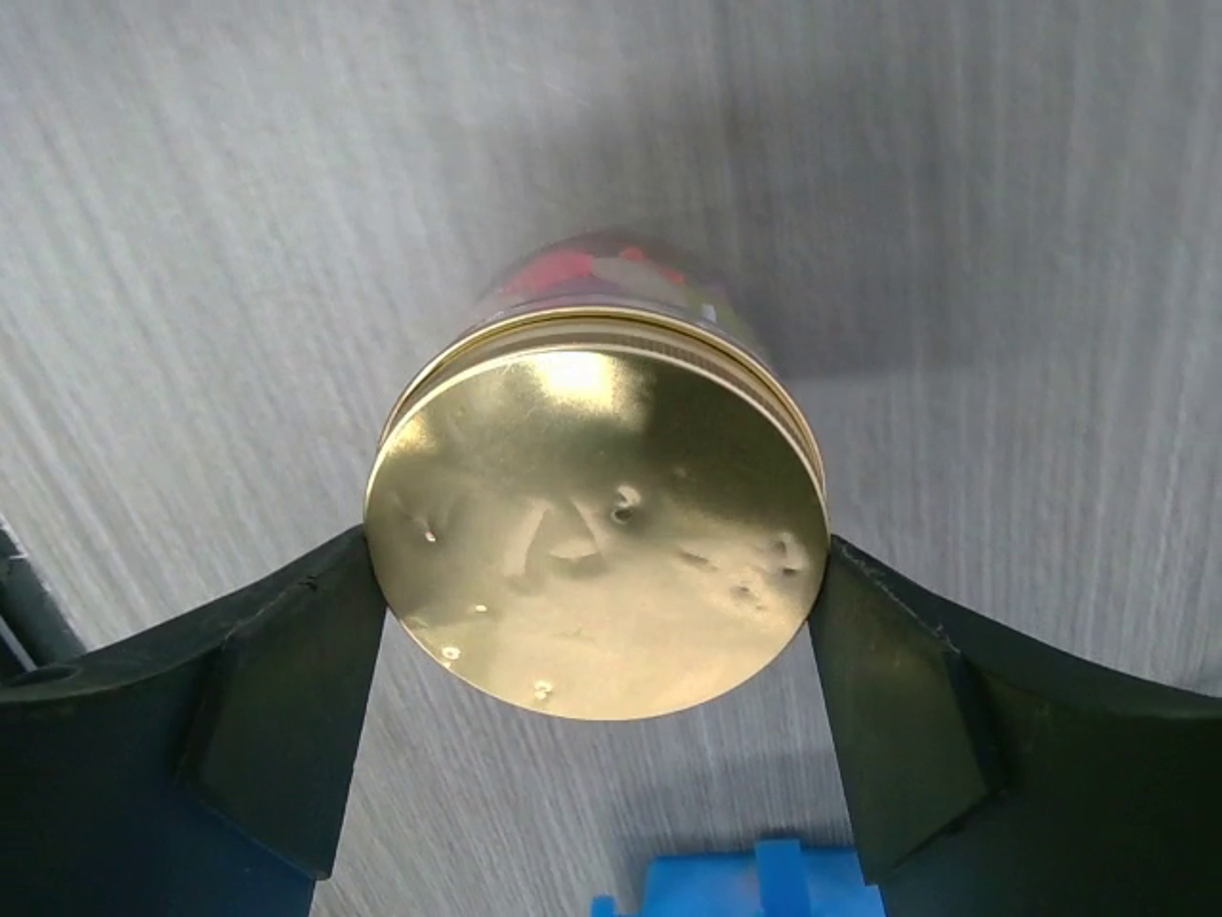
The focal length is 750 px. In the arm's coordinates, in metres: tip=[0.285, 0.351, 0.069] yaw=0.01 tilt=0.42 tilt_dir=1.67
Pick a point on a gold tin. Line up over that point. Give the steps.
Gold tin: at (596, 511)
Going straight down, the gripper lands at: (599, 548)
Offset right in the picture ≈ 0.000 m
Offset up in the picture ≈ 0.021 m
Picture right, in the arm's axes = (cos(yaw), sin(yaw)) = (cos(0.01), sin(0.01)) = (1.000, 0.010)
Picture up, in the arm's axes = (-sin(yaw), cos(yaw)) = (-0.010, 1.000)
Move = offset right × picture right + offset up × picture up = 0.000 × (1.000, 0.010) + 0.021 × (-0.010, 1.000) = (0.000, 0.021) m
New position = tip + move = (0.285, 0.351) + (0.000, 0.021) = (0.285, 0.372) m
Distance to move = √(0.000² + 0.021²) = 0.021 m
Lined up before moving (within 0.02 m)? 0.021 ≥ 0.02, so no
